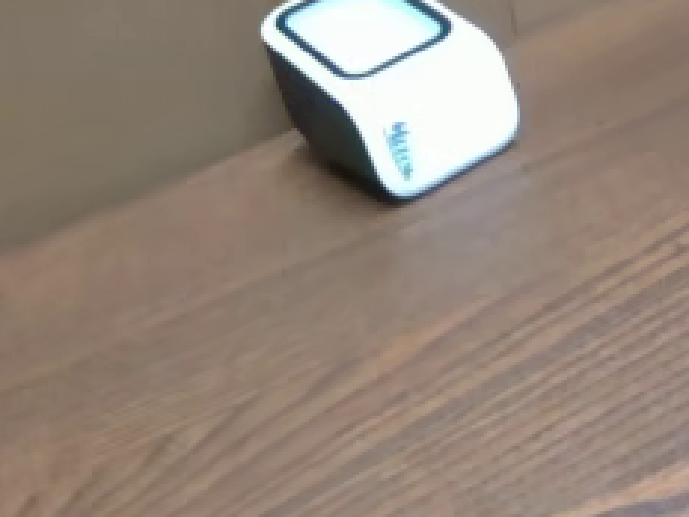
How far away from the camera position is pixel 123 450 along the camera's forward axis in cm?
39.8

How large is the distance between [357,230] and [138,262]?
127mm

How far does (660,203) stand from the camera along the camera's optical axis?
450 millimetres

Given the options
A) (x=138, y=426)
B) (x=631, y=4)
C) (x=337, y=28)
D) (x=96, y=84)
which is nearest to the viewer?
(x=138, y=426)

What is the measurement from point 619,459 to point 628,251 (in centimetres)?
12.2

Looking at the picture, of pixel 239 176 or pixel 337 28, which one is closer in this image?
pixel 337 28

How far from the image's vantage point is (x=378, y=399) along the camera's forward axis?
0.39 metres

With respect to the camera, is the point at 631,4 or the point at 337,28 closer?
the point at 337,28

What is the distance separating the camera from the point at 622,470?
1.072ft

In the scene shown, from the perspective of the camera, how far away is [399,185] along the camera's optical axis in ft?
1.65

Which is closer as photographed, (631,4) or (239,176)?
(239,176)

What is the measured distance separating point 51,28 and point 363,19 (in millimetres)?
190

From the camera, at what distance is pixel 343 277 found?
1.534 feet

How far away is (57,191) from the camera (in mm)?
610

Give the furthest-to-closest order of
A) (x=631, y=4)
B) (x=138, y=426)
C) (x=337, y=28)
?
1. (x=631, y=4)
2. (x=337, y=28)
3. (x=138, y=426)

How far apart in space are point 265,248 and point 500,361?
0.16 meters

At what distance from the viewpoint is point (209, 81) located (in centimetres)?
61.2

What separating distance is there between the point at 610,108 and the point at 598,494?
272mm

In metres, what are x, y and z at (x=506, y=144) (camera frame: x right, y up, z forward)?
(0.083, 0.060, 0.530)

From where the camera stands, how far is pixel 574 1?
2.201 ft

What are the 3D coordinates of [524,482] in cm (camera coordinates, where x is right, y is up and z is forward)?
(5.8, -7.4, 33.3)

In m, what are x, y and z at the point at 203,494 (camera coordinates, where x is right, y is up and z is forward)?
(-0.055, -0.090, 0.364)

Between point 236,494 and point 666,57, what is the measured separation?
0.36 m
